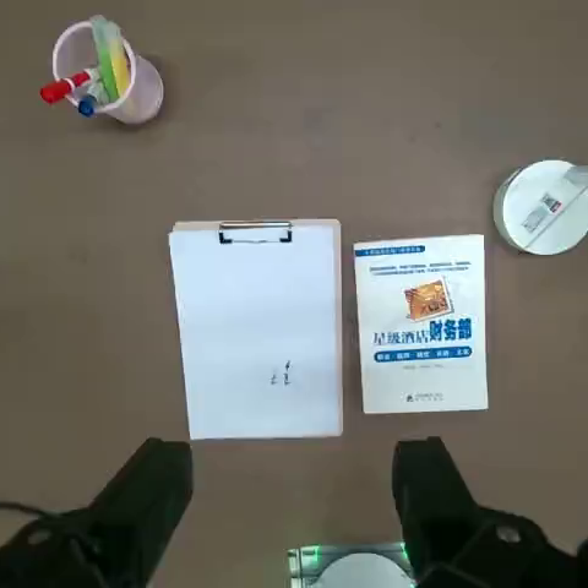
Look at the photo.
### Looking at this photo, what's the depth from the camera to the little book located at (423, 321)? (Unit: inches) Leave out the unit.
25.2

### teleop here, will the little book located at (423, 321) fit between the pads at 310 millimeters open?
Yes.

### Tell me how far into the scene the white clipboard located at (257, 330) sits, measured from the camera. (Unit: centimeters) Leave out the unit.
65.3

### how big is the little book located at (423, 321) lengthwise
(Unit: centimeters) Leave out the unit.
24.6

